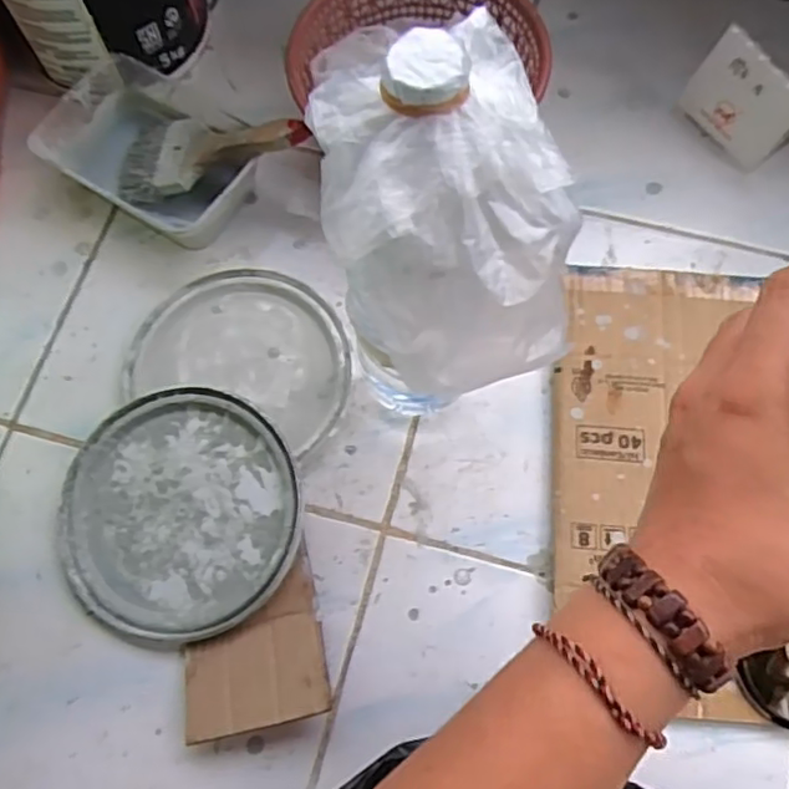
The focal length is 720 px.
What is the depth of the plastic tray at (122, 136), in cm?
62.7
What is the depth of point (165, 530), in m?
0.507
